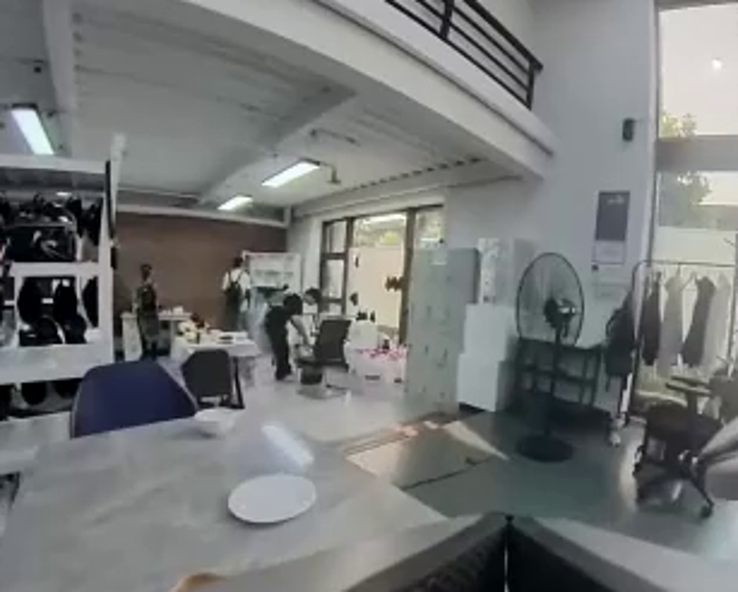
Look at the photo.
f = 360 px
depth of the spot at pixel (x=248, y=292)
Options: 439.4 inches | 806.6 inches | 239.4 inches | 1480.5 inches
239.4 inches
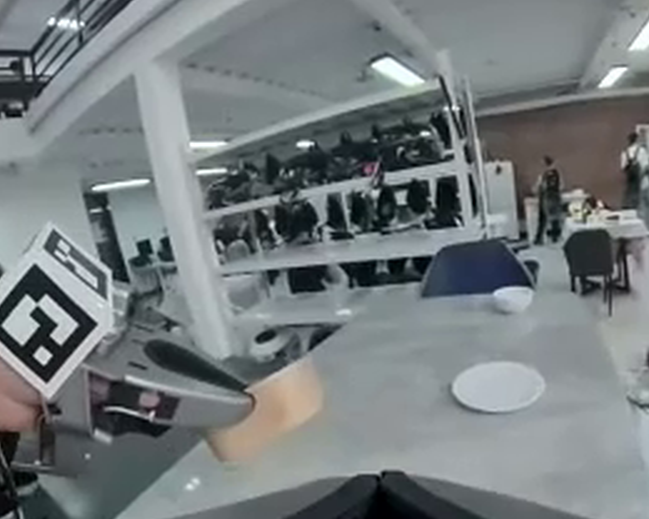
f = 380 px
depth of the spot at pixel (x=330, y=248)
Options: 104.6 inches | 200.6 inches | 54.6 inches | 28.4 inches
104.6 inches
